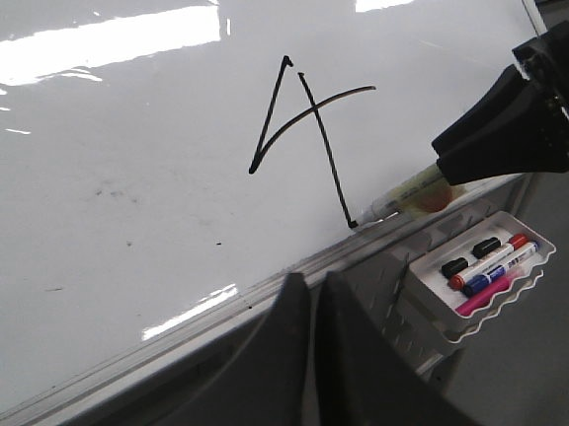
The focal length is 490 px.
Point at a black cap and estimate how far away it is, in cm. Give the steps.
Pixel: (452, 267)
Edge pixels: (442, 274), (466, 259)
Span in pixels = sqrt((466 - 442)^2 + (274 - 259)^2) = 28 px
True span ≈ 3.6 cm
Distance = focal length * true span / span in pixels = 490 * 3.6 / 28 = 63.0 cm
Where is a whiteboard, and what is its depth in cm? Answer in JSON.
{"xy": [141, 58], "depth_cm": 31.1}
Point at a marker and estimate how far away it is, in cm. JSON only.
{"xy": [517, 241], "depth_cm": 63.3}
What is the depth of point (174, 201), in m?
0.30
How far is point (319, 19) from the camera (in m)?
0.40
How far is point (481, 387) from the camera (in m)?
1.19
